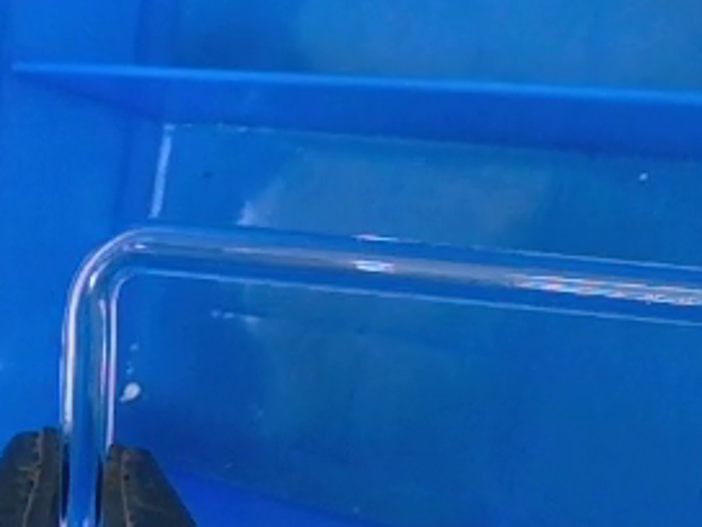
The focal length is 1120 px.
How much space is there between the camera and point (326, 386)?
243mm

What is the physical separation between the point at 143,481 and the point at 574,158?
0.427ft

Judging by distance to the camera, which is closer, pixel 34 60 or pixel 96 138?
pixel 34 60

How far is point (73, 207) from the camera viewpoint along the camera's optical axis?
0.23 m

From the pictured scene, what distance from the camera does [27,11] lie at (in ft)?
0.68

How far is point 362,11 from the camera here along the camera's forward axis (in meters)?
0.24

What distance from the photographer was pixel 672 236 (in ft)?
0.72

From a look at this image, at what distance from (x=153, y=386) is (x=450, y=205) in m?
0.08

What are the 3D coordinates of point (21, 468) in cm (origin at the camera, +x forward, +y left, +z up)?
(12.4, 3.8, -2.4)

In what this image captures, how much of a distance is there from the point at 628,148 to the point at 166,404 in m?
0.11

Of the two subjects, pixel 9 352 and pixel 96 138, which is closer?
pixel 9 352

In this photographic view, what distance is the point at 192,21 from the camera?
0.26 m

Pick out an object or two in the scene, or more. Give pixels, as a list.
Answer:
- bent clear glass tube (476, 269)

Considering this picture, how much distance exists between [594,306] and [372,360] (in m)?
0.04

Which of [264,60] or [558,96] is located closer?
[558,96]

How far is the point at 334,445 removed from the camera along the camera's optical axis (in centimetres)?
24.2

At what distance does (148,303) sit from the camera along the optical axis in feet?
0.84

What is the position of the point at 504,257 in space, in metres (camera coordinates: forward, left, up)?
(0.231, -0.029, 0.001)
